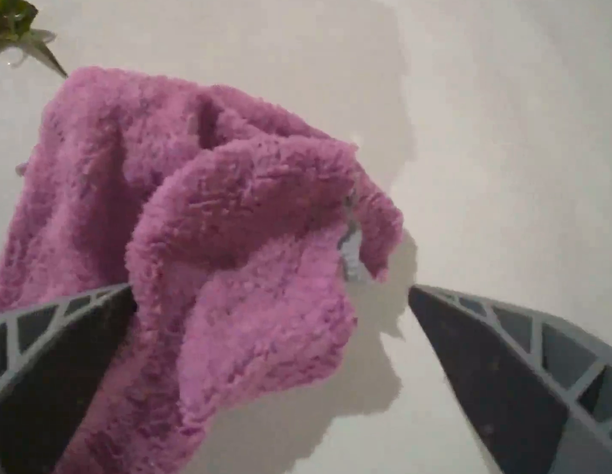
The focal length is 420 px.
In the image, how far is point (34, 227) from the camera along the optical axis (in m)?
0.111

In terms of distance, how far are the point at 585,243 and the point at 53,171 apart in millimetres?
224

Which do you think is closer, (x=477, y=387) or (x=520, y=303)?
(x=477, y=387)

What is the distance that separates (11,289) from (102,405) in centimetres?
4.3

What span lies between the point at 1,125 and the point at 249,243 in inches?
4.11

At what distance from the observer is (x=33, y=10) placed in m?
0.135

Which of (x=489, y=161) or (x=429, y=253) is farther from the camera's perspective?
(x=489, y=161)

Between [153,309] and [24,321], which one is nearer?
[24,321]

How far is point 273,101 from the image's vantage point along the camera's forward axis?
0.163 meters

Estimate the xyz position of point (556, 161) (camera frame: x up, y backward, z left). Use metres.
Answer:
(0.036, -0.203, -0.128)

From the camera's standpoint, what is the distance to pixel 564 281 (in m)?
0.182

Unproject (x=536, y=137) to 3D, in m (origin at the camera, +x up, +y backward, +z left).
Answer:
(0.049, -0.203, -0.118)

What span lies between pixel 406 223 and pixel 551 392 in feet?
0.337

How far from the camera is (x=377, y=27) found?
19.3cm

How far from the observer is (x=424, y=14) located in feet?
0.676

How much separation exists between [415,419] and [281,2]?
182 millimetres

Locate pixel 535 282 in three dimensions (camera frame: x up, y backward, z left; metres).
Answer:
(-0.021, -0.177, -0.098)

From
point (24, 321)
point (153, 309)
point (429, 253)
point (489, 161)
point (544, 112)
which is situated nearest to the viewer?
point (24, 321)

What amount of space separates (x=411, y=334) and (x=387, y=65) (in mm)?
120

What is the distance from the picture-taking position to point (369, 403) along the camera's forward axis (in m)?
0.143

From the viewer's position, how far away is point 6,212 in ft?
0.403

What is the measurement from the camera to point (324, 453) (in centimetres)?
13.4

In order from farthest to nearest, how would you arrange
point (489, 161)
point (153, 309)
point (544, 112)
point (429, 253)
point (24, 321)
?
point (544, 112) > point (489, 161) > point (429, 253) > point (153, 309) > point (24, 321)
